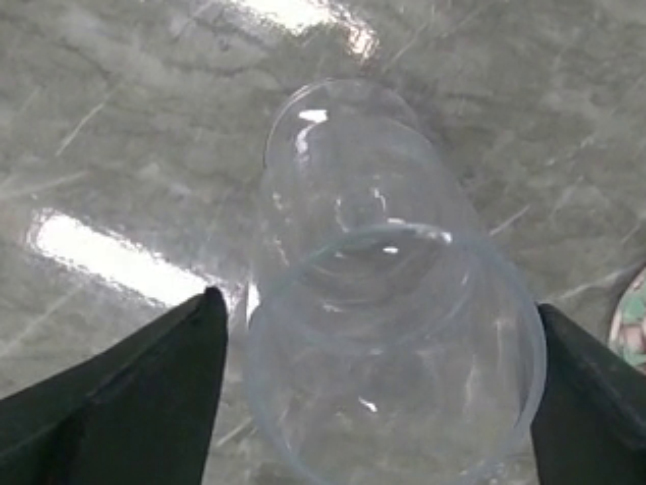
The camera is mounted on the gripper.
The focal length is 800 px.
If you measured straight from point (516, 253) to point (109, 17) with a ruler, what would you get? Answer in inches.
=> roughly 8.2in
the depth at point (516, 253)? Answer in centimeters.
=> It's 37.0cm away.
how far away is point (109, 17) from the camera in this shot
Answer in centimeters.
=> Roughly 34.5cm.
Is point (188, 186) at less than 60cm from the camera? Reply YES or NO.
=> YES
